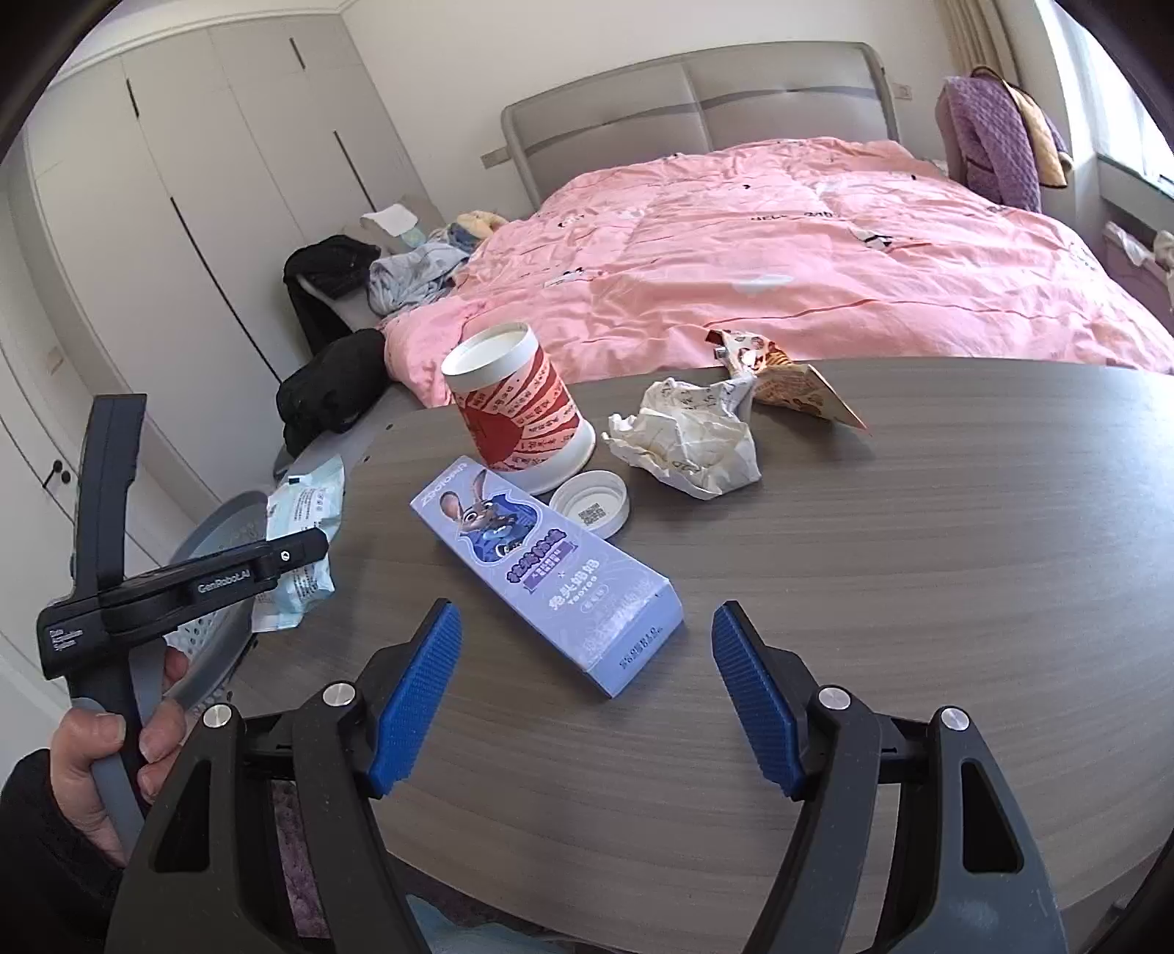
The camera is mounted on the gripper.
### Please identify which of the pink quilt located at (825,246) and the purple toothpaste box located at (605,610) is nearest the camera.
the purple toothpaste box

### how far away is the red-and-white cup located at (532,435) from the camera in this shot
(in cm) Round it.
~23cm

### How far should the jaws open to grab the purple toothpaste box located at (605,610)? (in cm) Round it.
~4cm

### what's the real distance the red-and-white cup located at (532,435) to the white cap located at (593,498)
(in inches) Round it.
~2in

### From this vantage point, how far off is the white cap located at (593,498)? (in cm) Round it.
~23cm

